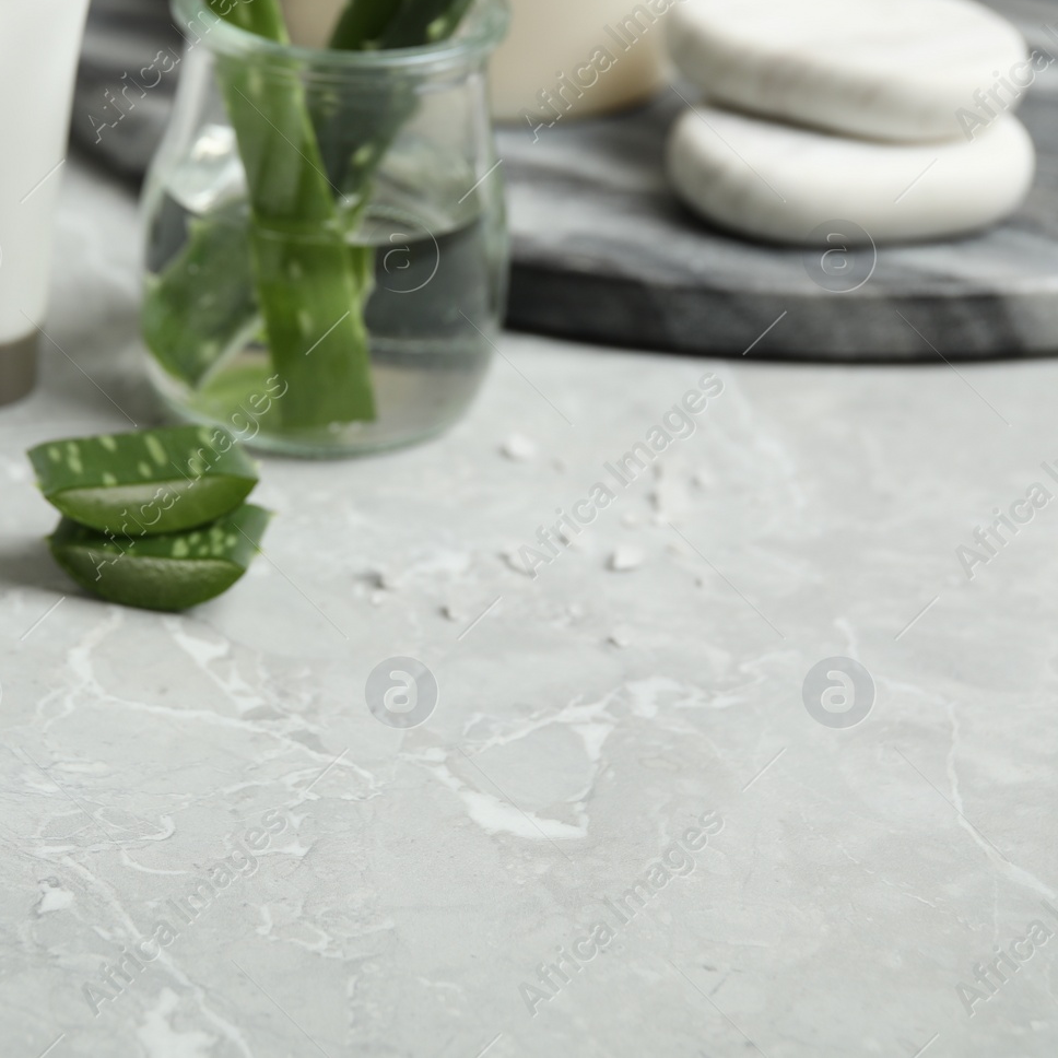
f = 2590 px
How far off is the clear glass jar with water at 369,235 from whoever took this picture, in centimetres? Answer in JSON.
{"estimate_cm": 49.4}
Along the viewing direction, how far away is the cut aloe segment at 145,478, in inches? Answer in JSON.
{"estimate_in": 17.7}
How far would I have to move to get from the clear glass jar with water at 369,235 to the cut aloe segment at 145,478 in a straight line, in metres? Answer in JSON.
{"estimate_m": 0.076}
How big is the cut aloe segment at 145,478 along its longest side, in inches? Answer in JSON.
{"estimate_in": 1.5}
